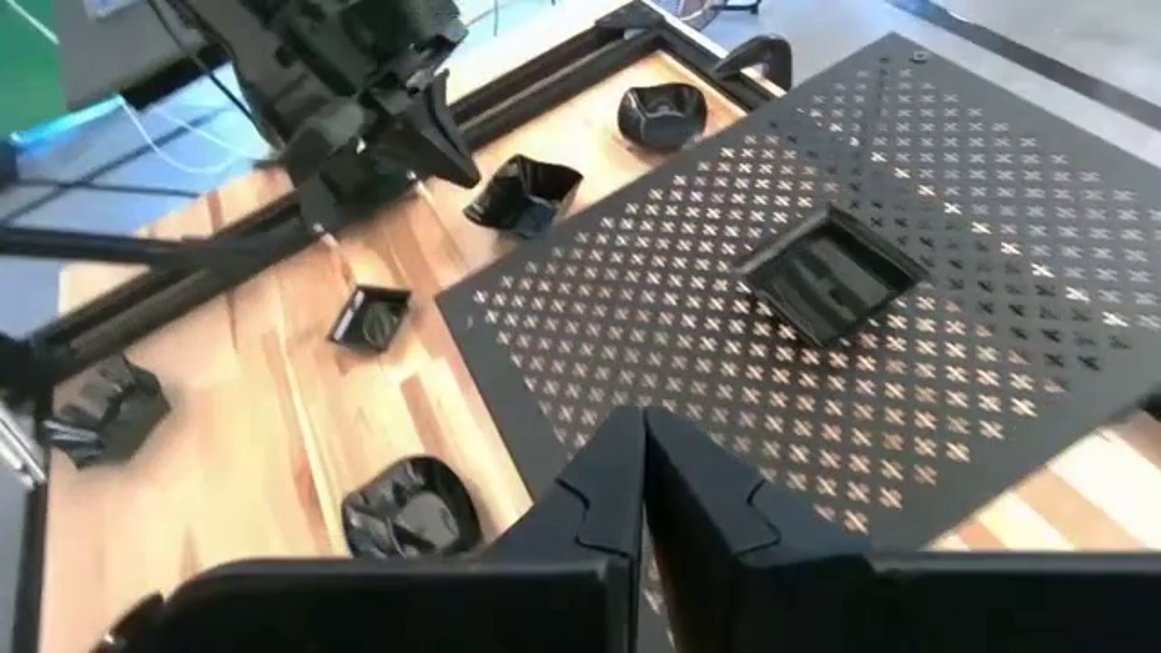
How wide do my fingers need to spread to hold the small black square plate at column 828, row 272?

About 59 mm

Which one is more in the foreground, the small black square plate at column 828, row 272 or the black dish at column 663, row 111?

The small black square plate

